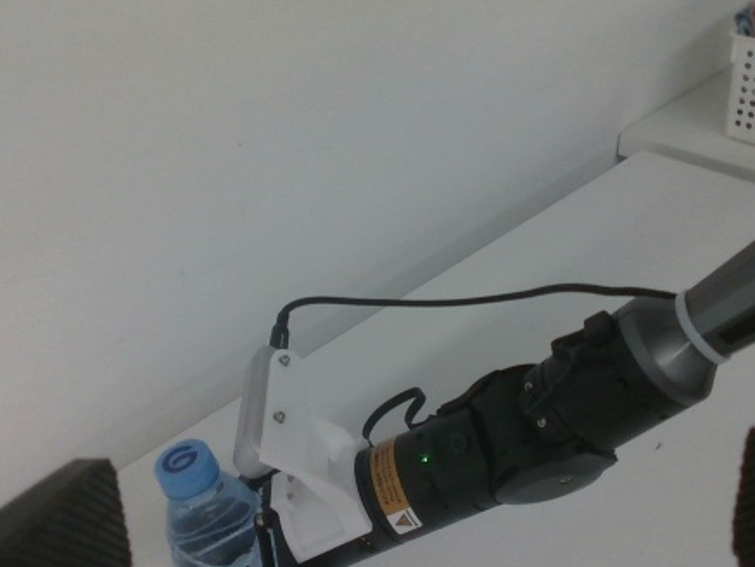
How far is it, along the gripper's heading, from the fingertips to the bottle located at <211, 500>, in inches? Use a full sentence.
The along-axis distance from the fingertips to the bottle located at <211, 500> works out to 11.6 in.
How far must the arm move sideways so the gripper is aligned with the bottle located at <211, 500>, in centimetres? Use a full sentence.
In the left-right direction, the bottle located at <211, 500> is displaced from the claw by 11.5 cm left.
